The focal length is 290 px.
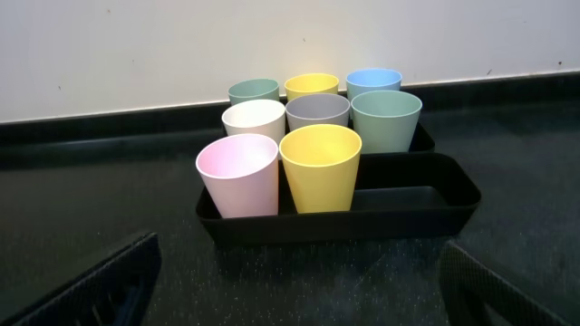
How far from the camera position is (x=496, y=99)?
1.482 feet

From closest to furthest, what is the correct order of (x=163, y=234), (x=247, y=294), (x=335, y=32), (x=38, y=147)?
1. (x=247, y=294)
2. (x=163, y=234)
3. (x=335, y=32)
4. (x=38, y=147)

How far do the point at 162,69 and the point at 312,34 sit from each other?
0.800 ft

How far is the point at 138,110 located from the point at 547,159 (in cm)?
59.6

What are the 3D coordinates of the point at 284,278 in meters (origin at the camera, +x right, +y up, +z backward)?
(0.001, -0.101, -0.258)

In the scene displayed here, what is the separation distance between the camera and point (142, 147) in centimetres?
50.2

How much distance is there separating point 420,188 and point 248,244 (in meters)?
0.196

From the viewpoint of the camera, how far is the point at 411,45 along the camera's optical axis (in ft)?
1.409

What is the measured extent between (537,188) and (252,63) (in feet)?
1.309

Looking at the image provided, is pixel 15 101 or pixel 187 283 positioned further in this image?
pixel 15 101

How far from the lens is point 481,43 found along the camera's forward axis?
1.391ft

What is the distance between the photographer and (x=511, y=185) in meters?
0.321

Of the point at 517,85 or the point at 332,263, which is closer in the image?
the point at 332,263

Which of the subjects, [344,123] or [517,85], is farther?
[517,85]

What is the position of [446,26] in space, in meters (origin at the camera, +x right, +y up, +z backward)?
(0.231, 0.195, -0.414)

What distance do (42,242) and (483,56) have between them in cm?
63.4

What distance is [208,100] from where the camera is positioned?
49.9 centimetres

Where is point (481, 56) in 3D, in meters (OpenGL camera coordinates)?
(0.295, 0.160, -0.434)

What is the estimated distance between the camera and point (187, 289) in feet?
0.850

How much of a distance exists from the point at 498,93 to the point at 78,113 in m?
0.703

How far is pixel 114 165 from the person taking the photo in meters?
0.458

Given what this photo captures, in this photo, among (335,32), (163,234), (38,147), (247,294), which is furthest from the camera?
(38,147)

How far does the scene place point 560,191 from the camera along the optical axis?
0.306 m
